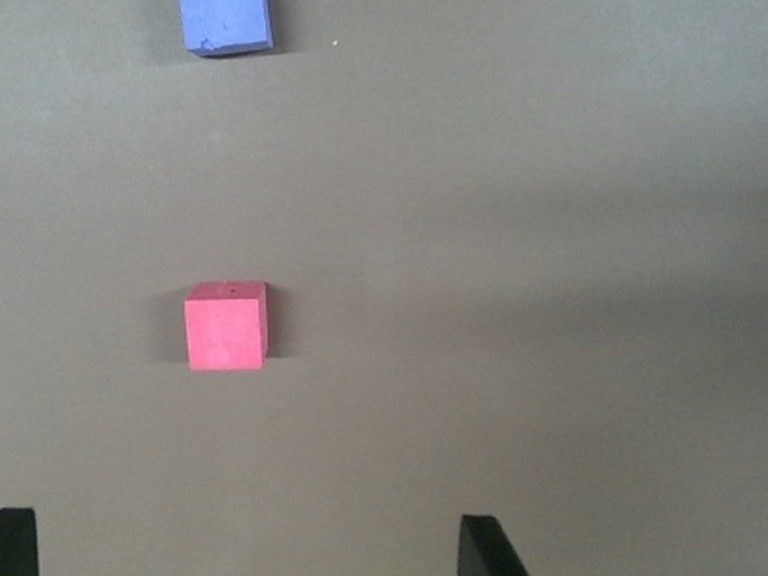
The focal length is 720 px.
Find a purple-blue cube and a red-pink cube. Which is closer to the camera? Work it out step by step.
Purple-blue cube: at (226, 8), depth ≈ 51.9 cm
Red-pink cube: at (226, 325), depth ≈ 57.5 cm
Comparison: 51.9 < 57.5
Closer: purple-blue cube
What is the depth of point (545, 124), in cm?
58.6
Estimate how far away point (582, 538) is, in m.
0.668
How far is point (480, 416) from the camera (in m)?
0.645
